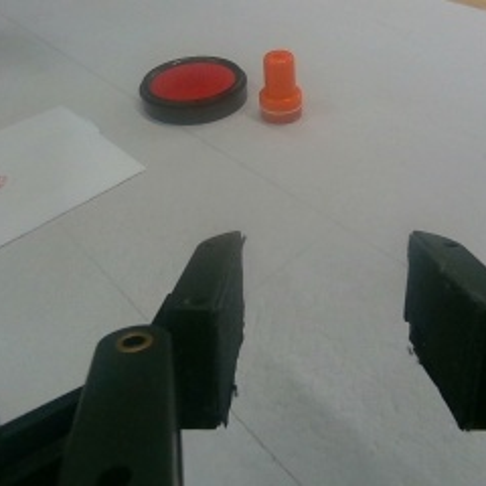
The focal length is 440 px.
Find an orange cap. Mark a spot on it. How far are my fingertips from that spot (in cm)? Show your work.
Where the fingertips would meet: pixel (321, 276), depth ≈ 11.2 cm
Orange cap: pixel (280, 96), depth ≈ 25.9 cm
Ahead = object depth - fingertip depth = 25.9 - 11.2 = 14.7 cm
Right of the fingertips ≈ -1.2 cm
Down from the fingertips ≈ -9.5 cm
Distance = sqrt(ahead^2 + right^2 + down^2) = sqrt(14.7^2 + (-1.2)^2 + (-9.5)^2) = 17.5 cm
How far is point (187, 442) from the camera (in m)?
0.138
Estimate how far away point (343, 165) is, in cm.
23.5
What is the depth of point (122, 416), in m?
0.054
